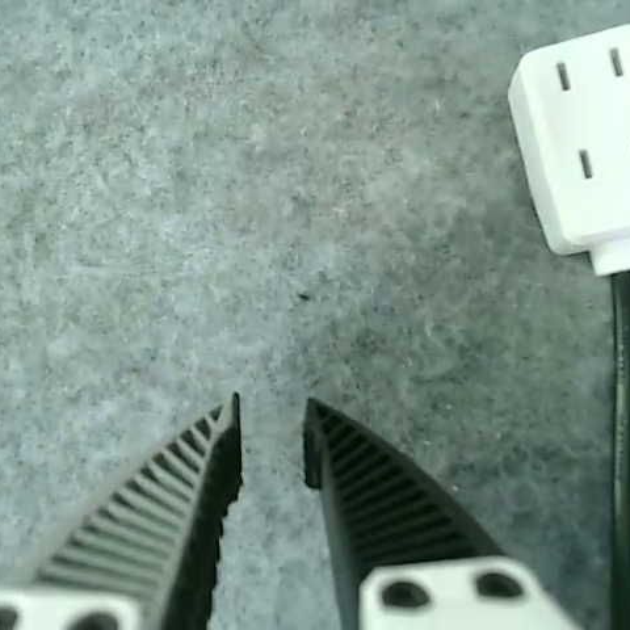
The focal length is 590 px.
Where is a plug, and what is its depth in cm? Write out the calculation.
Location: (595, 134)
Edge pixels: (572, 39), (629, 267)
Size in pixels = √((629 − 572)² + (267 − 39)²) = 235 px
Physical size ≈ 5.6 cm
Depth = focal length × physical size ÷ size in pixels = 590 × 5.6 ÷ 235 = 14.1 cm
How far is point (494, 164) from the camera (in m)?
0.163
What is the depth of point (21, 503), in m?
0.170
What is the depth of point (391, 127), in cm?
17.1
